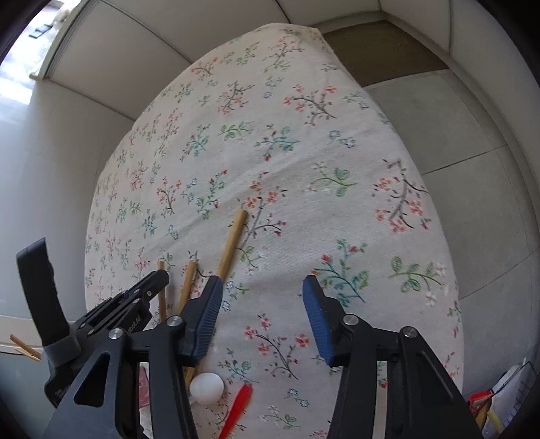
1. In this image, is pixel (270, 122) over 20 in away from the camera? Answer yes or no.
No.
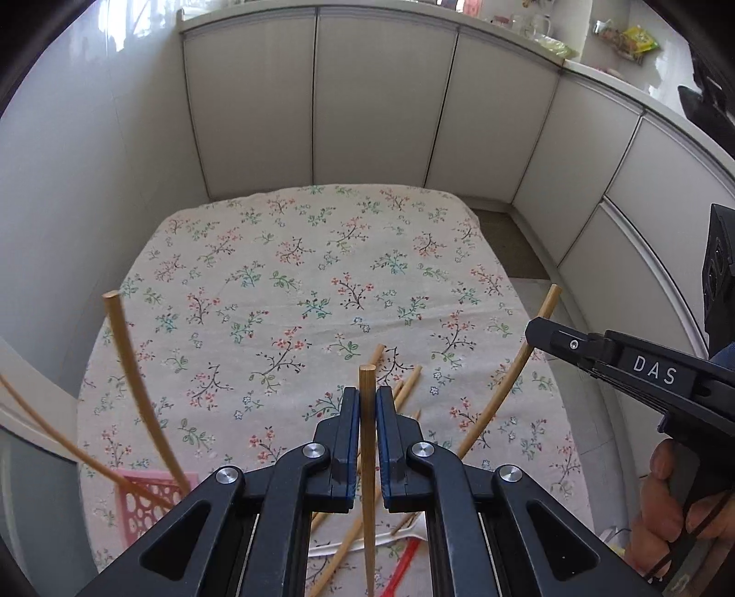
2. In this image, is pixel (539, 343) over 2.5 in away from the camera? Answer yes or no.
Yes.
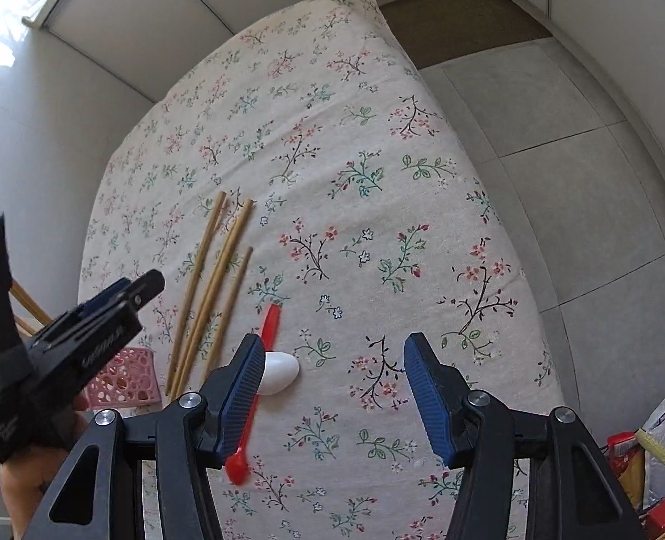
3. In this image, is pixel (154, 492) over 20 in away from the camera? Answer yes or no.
No.
